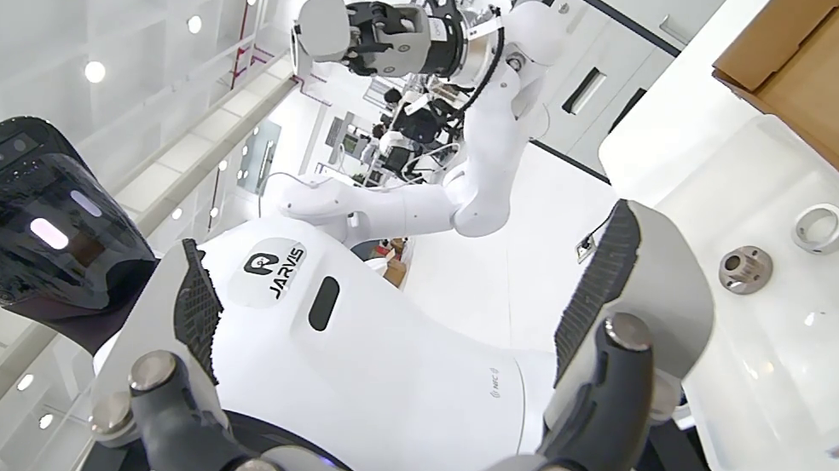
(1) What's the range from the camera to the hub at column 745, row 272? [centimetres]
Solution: about 42.1 centimetres
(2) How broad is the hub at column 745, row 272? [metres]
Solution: about 0.055 metres
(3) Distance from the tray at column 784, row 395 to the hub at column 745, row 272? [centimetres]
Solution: about 12.7 centimetres
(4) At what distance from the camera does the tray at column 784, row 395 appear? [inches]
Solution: about 13.8 inches
